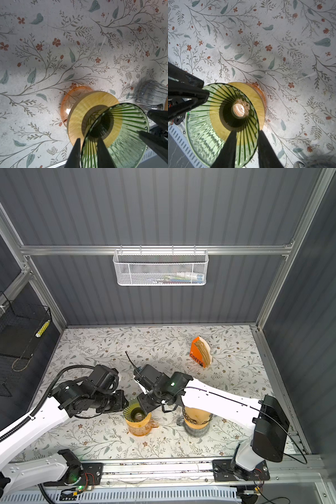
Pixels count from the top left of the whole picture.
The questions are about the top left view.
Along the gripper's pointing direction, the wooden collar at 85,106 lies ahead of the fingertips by 0.059 m.
